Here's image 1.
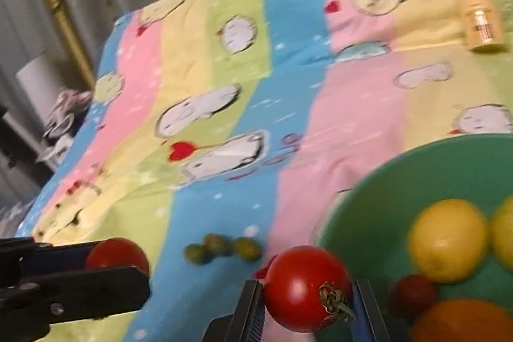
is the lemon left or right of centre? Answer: right
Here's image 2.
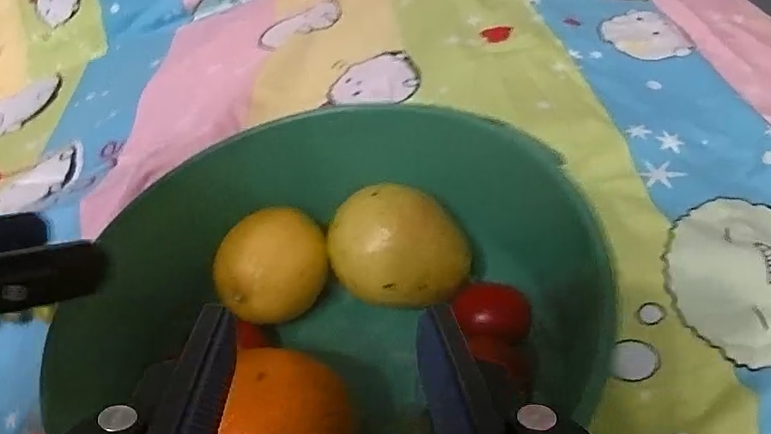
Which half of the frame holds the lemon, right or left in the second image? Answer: left
